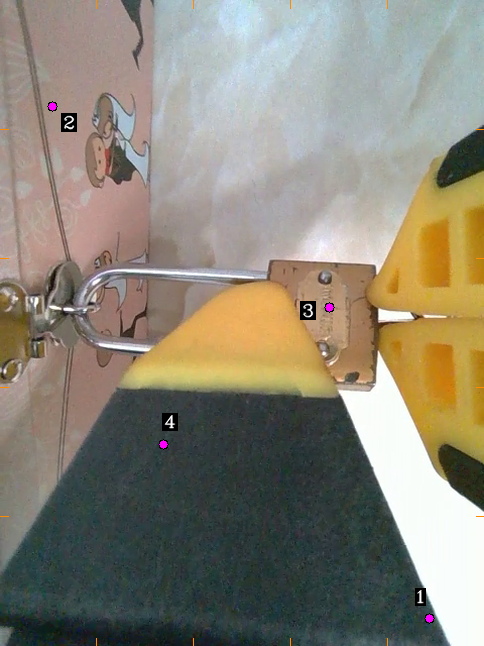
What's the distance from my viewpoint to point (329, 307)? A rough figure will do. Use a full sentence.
Point (329, 307) lies at roughly 9 centimetres from the camera.
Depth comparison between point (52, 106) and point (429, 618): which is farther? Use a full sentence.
Comparing point (429, 618) and point (52, 106), the more distant object is point (52, 106).
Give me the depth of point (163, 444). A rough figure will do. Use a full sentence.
Point (163, 444) has a depth from the camera of 6 centimetres.
